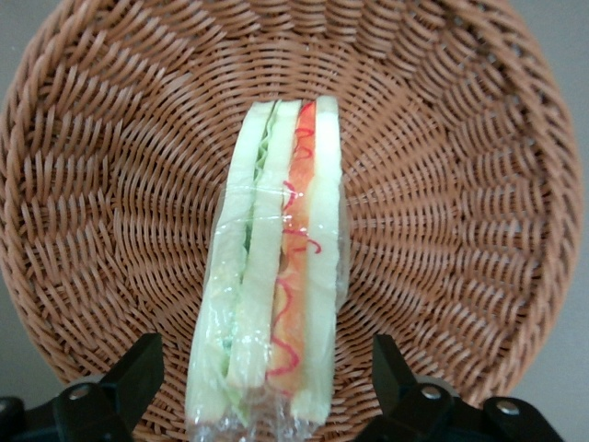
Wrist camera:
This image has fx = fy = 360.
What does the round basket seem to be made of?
Woven wicker or rattan
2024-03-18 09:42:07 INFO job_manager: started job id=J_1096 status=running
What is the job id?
J_1096
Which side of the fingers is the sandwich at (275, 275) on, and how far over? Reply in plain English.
Roughly 0.4 cm to the right for the sandwich at (275, 275).
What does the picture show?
A sandwich in clear wrapping lies in a round brown woven basket, with two black gripper fingers at the bottom edge.
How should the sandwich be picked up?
Grip it gently by its sides so the soft bread isn't crushed.
